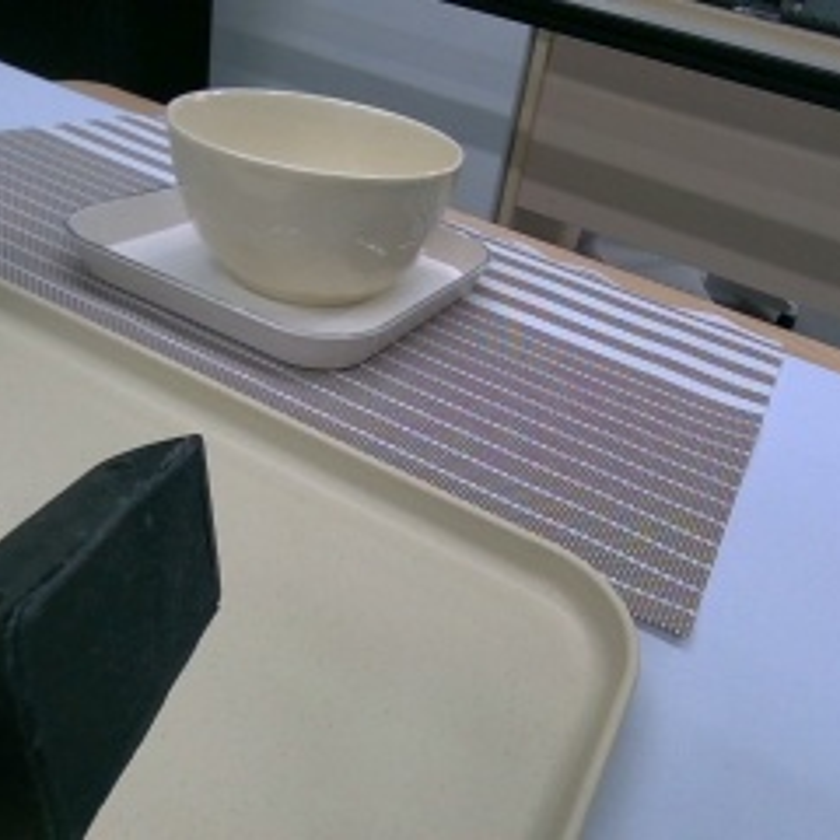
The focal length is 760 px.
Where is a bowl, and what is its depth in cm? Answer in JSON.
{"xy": [271, 204], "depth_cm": 27.5}
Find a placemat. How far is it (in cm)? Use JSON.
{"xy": [572, 400], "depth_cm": 30.9}
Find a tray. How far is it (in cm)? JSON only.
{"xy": [397, 705], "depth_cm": 17.1}
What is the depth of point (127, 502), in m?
0.078
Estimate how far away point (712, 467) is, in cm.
28.8
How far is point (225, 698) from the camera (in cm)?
16.4
